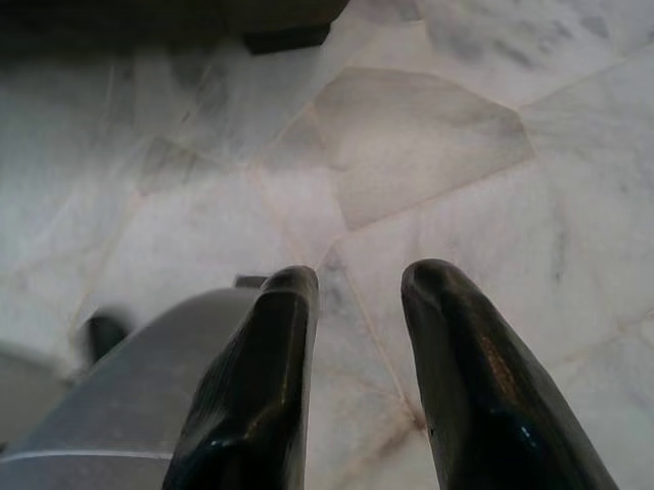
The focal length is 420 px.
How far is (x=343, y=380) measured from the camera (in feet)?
2.033

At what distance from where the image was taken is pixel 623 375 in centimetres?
65.8

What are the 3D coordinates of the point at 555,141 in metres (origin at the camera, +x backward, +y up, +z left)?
(-0.694, 0.164, -0.385)

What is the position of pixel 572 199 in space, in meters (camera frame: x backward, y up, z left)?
(-0.681, 0.065, -0.407)

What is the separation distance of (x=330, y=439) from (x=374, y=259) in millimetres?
276

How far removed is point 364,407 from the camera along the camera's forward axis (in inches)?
24.27

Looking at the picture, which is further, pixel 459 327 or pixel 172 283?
pixel 172 283

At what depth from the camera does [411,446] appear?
61.5 centimetres

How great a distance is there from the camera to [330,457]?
60.7 cm

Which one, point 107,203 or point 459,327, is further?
point 107,203

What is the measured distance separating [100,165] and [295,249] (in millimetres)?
332

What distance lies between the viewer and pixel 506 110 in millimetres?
694

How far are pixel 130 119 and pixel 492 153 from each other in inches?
23.13

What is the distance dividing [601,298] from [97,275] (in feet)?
2.608

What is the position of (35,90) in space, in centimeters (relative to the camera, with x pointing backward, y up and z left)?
(-66.3, 23.9, 47.0)

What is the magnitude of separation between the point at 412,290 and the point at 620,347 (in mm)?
746

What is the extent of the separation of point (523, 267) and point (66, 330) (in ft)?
2.337

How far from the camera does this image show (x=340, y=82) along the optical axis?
2.230ft

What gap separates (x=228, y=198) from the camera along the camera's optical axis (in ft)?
2.120

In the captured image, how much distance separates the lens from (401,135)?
675 millimetres

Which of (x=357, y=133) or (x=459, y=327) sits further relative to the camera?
(x=357, y=133)
